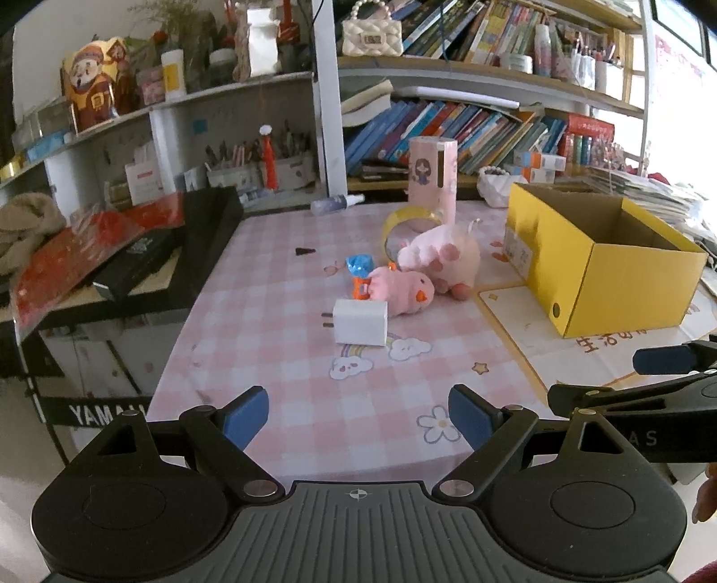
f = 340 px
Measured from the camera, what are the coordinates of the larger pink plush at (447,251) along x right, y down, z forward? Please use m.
(0.096, -0.063, 0.358)
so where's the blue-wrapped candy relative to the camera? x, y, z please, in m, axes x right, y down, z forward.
(-0.001, -0.053, 0.406)
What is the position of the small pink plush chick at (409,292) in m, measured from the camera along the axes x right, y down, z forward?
(0.053, -0.018, 0.359)
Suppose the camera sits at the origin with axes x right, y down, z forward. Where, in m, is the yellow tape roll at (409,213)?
(0.065, -0.127, 0.431)
